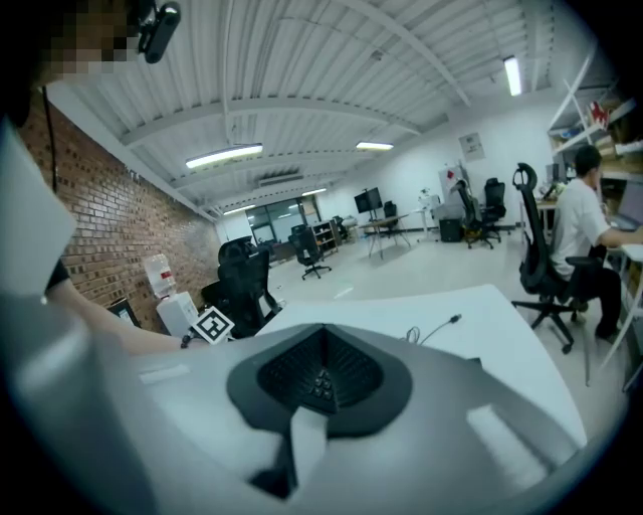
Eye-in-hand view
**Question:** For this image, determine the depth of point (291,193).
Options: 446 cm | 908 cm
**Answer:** 446 cm

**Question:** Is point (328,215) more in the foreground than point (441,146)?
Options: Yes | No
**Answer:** No

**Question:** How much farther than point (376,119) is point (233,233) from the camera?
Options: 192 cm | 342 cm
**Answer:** 192 cm

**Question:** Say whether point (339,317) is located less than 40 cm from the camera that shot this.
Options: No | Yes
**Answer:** No

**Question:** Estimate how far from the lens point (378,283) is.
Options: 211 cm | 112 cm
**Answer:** 211 cm

